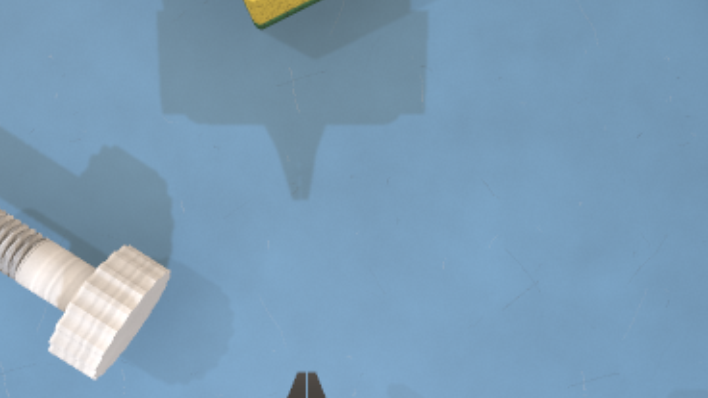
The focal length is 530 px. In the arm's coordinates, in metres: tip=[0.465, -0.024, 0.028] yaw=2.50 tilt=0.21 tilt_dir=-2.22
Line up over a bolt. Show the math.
Bolt: pixel (60, 279)
Where the gripper would land: (306, 331)
Offset right in the image ≈ -0.088 m
Offset up in the image ≈ 0.026 m
Image right, in the arm's axes = (cos(yaw), sin(yaw)) = (cos(2.50), sin(2.50)) = (-0.801, 0.598)
Image up, in the arm's axes = (-sin(yaw), cos(yaw)) = (-0.598, -0.801)
Move = offset right * image right + offset up * image up = -0.088 * (-0.801, 0.598) + 0.026 * (-0.598, -0.801) = (0.055, -0.073) m
Goal = tip + move = (0.465, -0.024) + (0.055, -0.073) = (0.520, -0.097) m
Length of the move = sqrt(0.055^2 + (-0.073)^2) = 0.091 m
Lined up already (within 0.02 m)? 0.091 >= 0.02, so no
